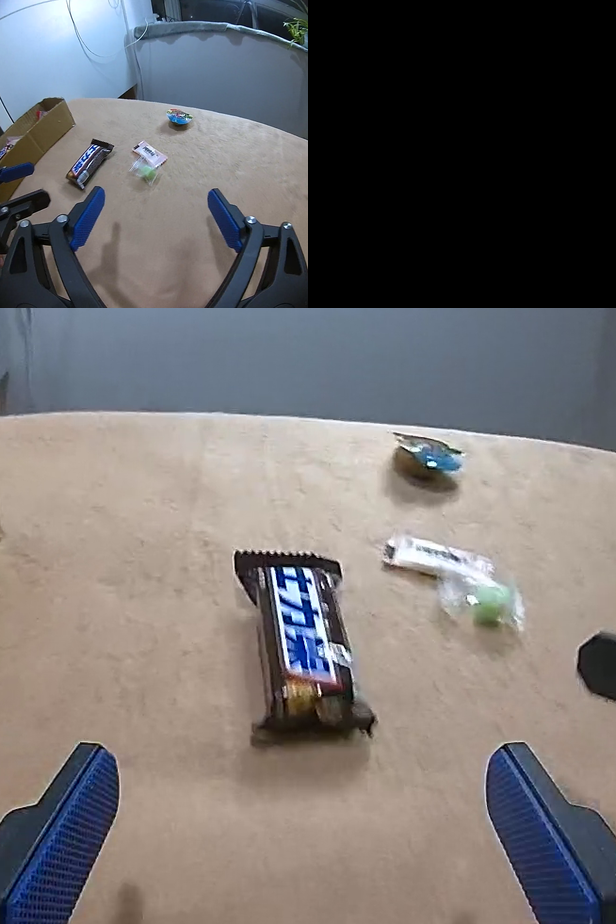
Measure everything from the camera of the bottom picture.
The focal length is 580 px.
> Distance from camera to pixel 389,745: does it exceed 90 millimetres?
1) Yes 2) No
1)
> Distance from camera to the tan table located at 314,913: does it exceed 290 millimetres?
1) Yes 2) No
2)
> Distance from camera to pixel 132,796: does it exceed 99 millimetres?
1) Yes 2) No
1)
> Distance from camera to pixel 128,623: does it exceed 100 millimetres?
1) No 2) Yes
2)
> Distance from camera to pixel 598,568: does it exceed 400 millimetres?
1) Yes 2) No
2)
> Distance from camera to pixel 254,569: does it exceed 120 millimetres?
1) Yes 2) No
1)
